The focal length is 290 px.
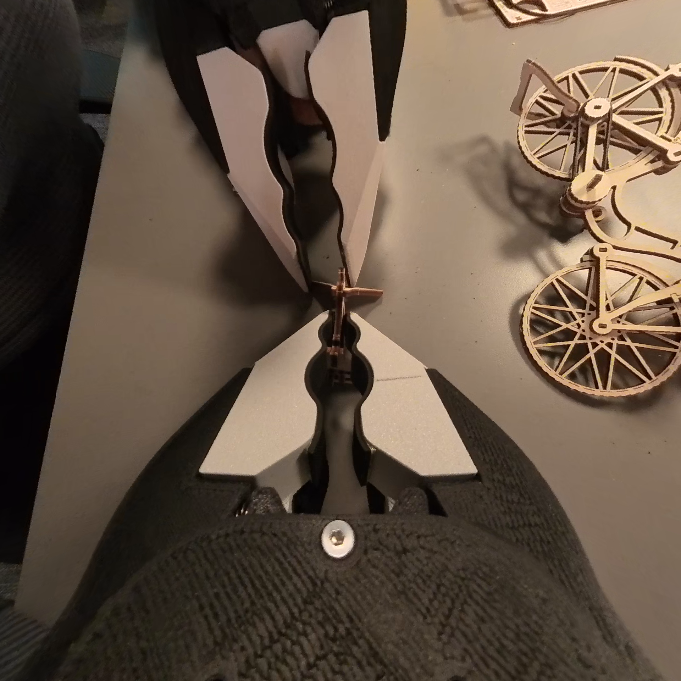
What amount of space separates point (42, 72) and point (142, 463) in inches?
8.81

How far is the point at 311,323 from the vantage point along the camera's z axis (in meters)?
0.12

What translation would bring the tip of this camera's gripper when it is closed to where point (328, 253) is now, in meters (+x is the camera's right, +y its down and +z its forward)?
(-0.007, -0.037, 0.014)

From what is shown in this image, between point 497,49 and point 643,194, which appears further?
point 497,49

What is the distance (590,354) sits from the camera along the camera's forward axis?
13.7cm

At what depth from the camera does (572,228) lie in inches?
6.56

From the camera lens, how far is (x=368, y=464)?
0.07m

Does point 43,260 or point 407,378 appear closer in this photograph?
point 407,378

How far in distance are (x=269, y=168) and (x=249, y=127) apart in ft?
0.06

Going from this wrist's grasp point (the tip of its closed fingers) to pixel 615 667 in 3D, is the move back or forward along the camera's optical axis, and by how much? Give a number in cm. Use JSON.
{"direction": "back", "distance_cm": 11.4}

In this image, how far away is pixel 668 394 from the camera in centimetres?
13.8

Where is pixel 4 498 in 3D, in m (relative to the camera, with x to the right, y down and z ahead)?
(-0.242, 0.114, 0.206)

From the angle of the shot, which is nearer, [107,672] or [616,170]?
[107,672]

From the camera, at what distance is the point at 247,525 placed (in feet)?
0.17

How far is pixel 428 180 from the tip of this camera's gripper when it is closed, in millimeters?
107

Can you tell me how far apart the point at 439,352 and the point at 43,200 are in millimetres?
266

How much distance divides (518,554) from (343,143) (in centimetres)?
14.2

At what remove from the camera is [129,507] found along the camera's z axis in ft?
0.19

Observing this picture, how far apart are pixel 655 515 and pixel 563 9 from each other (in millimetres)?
342

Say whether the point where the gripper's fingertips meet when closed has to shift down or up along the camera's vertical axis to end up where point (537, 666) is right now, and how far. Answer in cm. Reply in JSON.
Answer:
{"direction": "down", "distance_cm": 5.6}

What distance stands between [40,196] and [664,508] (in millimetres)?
377

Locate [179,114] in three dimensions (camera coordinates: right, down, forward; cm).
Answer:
(-11.4, -16.1, 20.3)

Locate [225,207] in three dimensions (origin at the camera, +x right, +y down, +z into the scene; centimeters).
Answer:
(-7.2, -8.3, 17.9)

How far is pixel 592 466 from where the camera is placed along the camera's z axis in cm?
13.0

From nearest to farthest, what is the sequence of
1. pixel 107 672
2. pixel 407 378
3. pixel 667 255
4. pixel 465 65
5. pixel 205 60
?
pixel 107 672 < pixel 407 378 < pixel 205 60 < pixel 667 255 < pixel 465 65

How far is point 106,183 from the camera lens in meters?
0.19

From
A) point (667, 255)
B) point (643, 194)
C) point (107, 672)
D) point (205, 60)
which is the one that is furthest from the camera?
point (643, 194)
